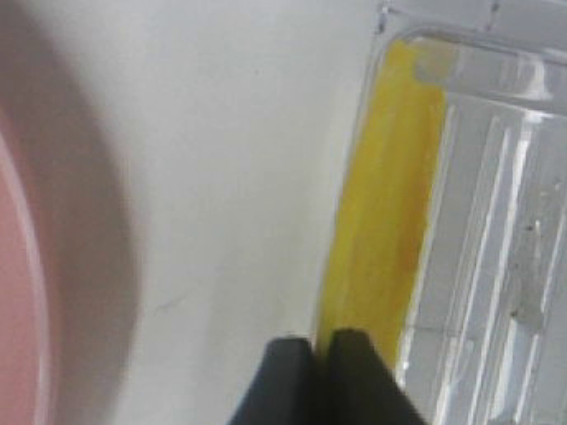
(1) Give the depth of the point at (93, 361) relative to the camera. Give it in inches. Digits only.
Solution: 7.8
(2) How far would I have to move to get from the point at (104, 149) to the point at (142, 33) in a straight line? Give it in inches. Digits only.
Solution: 1.1
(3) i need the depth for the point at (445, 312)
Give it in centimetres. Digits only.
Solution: 20.1
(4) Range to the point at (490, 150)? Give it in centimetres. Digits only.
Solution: 19.8
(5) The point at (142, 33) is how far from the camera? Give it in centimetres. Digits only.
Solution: 19.2
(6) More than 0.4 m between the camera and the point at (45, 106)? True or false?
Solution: False.
